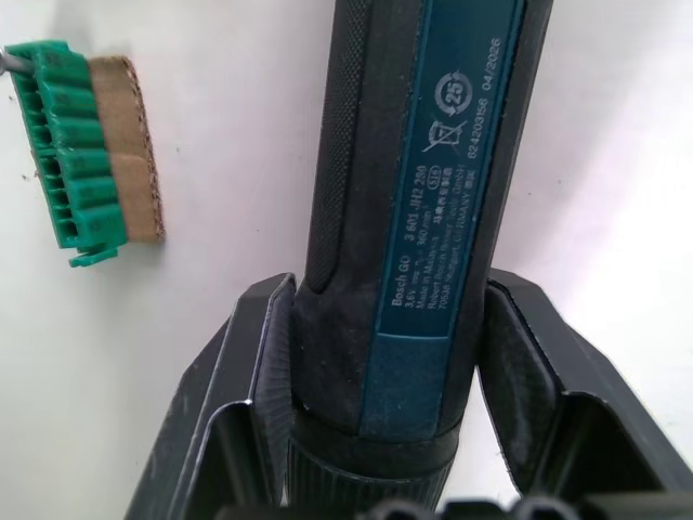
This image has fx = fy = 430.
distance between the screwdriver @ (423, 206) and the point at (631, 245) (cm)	6.6
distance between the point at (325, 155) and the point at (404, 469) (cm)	6.2
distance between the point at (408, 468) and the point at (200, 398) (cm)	4.5
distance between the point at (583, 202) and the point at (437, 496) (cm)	7.5
